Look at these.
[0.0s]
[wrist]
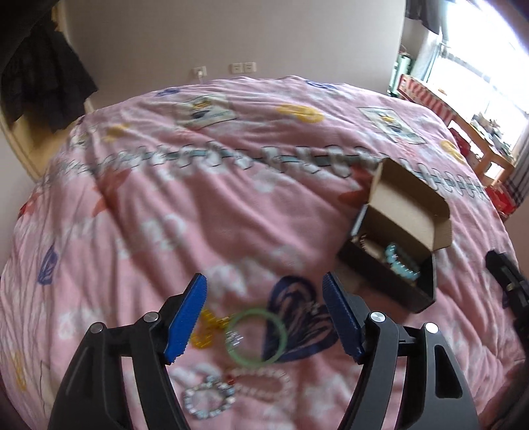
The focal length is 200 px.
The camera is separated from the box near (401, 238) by 26.2 centimeters.
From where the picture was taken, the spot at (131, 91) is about 119.5 centimeters away.
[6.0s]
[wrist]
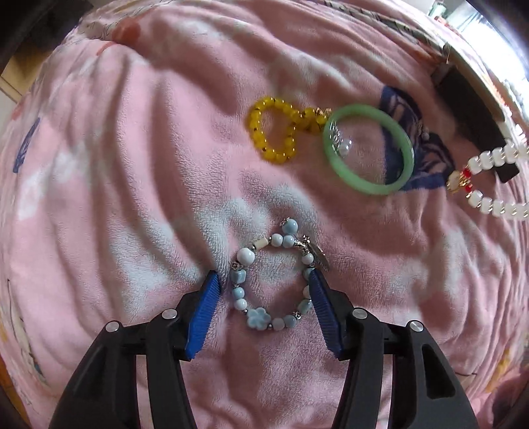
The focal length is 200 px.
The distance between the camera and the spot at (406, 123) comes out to 12.9 centimeters.
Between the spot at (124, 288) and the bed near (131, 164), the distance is 7.9 centimeters.
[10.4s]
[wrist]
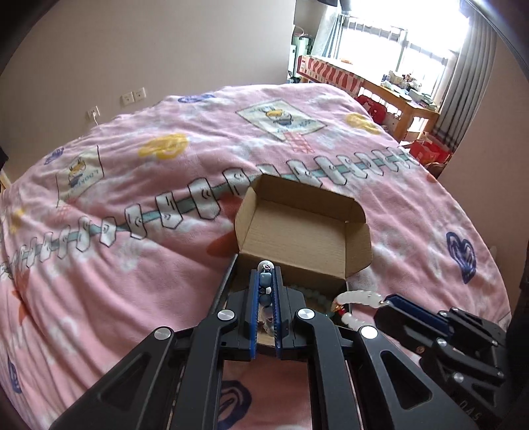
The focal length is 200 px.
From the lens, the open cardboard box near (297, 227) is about 27.7 centimeters away.
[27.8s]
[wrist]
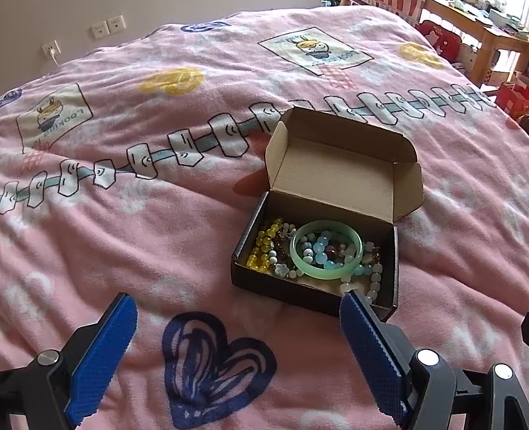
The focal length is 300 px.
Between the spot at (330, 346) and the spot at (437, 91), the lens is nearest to the spot at (330, 346).
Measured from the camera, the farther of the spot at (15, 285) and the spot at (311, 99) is the spot at (311, 99).
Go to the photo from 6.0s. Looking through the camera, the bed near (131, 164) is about 10.7 centimeters away.
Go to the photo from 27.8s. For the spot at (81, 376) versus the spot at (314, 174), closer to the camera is the spot at (81, 376).
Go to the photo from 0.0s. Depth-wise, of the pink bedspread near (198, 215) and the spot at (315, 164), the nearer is the pink bedspread near (198, 215).
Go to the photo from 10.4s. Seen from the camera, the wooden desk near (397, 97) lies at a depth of 81.7 centimeters.
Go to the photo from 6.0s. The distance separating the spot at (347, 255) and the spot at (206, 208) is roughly 8.9 centimeters.
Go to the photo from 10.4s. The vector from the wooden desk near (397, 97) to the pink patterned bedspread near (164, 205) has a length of 130.9 centimeters.
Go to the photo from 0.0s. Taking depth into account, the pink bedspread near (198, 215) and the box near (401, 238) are 31.9 centimeters apart.
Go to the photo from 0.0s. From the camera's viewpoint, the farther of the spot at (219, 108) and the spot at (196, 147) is the spot at (219, 108).
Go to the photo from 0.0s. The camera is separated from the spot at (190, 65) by 113.1 centimeters.
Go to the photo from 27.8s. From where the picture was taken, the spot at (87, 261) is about 28.6 centimeters away.
